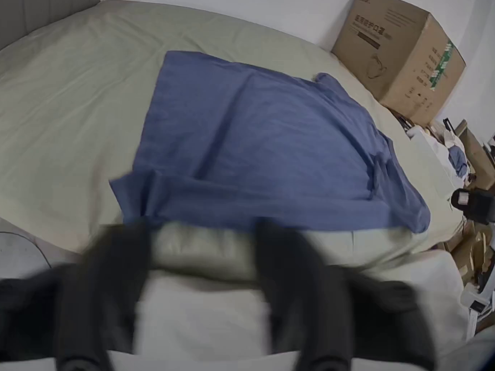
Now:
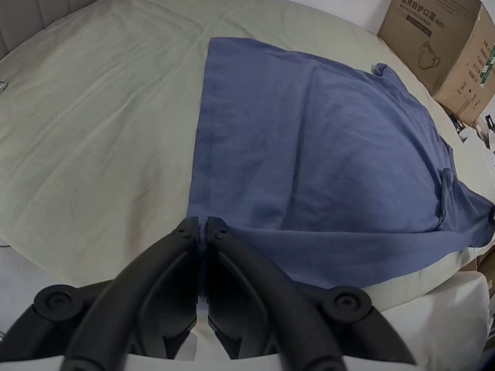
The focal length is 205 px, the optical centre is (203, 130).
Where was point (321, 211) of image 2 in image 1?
[239, 171]
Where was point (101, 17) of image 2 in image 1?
[78, 29]
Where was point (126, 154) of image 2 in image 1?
[94, 128]
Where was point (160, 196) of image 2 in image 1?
[115, 154]
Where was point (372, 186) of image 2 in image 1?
[291, 160]
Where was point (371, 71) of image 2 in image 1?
[311, 78]
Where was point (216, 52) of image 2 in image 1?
[170, 61]
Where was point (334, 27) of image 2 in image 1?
[285, 44]
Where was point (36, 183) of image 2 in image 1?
[24, 148]
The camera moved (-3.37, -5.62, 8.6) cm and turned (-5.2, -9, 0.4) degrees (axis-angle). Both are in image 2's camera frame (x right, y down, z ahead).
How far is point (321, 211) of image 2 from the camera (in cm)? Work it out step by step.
Same point in image 1: (239, 171)
Lens distortion: too large to triangulate
Depth by eye ~ 18.8 cm
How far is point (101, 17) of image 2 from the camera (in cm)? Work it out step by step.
Same point in image 1: (78, 29)
Lens distortion: too large to triangulate
Depth by eye ~ 51.8 cm
